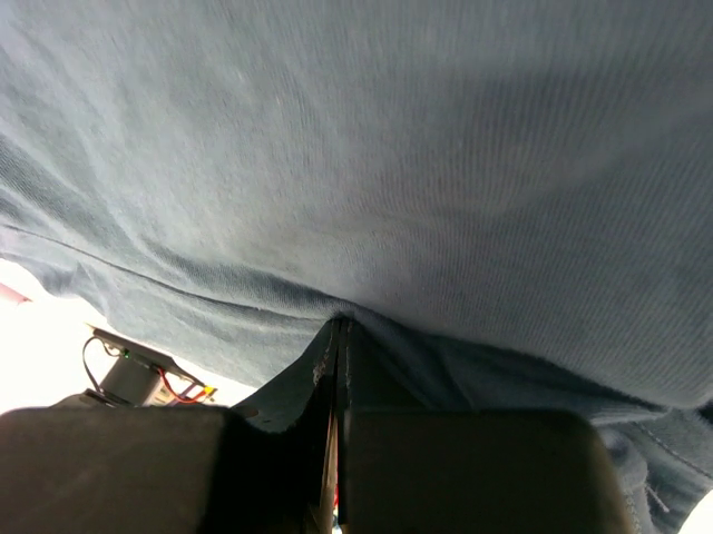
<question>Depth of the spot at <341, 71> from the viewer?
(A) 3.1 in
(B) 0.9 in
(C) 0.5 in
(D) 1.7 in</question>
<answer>(A)</answer>
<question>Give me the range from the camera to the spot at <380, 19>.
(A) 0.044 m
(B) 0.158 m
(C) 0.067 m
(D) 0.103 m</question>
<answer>(C)</answer>
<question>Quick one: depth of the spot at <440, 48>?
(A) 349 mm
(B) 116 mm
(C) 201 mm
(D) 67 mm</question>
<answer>(D)</answer>
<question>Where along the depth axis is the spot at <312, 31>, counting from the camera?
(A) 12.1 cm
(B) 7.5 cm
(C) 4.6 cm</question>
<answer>(B)</answer>
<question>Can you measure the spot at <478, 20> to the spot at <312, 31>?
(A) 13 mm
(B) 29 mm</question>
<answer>(B)</answer>
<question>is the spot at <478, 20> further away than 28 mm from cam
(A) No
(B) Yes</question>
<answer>(B)</answer>
